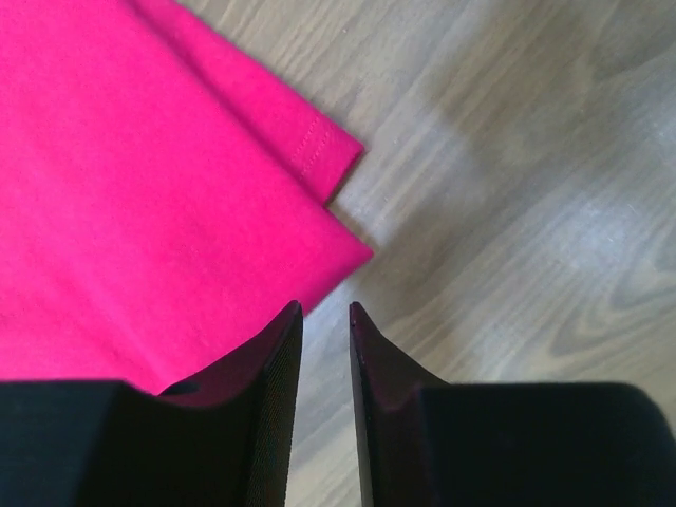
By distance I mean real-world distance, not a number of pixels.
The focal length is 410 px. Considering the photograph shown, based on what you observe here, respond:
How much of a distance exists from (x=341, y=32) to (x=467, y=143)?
0.226ft

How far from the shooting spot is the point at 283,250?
169 millimetres

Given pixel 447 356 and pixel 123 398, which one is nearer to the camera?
pixel 123 398

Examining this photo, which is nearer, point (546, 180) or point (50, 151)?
point (546, 180)

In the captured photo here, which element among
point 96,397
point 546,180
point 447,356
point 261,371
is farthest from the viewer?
point 447,356

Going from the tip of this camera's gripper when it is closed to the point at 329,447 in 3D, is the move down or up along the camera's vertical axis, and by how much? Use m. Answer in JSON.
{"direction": "down", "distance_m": 0.073}

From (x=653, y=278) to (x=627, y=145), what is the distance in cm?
5.2

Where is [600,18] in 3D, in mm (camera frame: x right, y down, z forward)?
(94, -87, 148)

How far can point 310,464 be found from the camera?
20.5 centimetres

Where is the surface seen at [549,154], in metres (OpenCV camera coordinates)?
(0.081, -0.040, 0.159)

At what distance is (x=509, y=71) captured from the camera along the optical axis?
157 millimetres

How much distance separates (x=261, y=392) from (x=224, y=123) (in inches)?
4.89

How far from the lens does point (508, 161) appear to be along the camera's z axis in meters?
0.162

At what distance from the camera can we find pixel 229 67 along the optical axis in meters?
0.172

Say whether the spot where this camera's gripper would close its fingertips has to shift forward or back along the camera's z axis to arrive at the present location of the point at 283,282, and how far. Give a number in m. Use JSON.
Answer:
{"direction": "forward", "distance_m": 0.022}

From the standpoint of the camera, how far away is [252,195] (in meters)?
0.168

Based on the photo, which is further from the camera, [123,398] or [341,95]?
[341,95]

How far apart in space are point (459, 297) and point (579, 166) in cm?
6.8

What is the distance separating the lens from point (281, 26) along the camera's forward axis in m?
0.174

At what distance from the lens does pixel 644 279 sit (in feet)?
0.518

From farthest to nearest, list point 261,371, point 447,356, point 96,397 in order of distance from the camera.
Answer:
point 447,356 → point 261,371 → point 96,397

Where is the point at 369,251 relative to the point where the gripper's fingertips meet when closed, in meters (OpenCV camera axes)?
(0.018, -0.022, 0.025)

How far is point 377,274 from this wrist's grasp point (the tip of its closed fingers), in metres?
0.041

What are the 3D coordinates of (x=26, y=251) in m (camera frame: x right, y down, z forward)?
(-0.150, -0.003, 0.195)

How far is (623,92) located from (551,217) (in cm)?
5.1

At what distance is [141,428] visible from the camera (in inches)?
1.55

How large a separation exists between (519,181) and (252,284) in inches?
4.54
